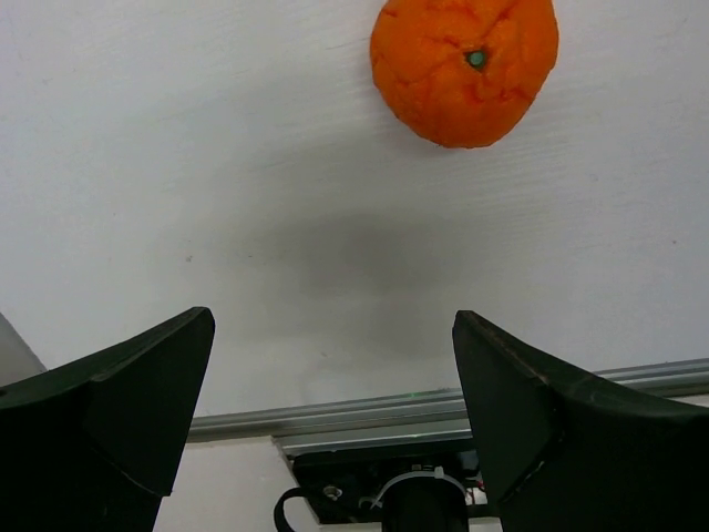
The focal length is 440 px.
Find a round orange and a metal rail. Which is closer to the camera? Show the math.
Round orange: at (464, 63), depth ~ 13.5 cm
Metal rail: at (443, 401), depth ~ 30.4 cm
Depths: 13.5 < 30.4
Closer: round orange
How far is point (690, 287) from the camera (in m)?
0.24
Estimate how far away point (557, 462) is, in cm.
7.4
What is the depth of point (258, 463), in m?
0.35
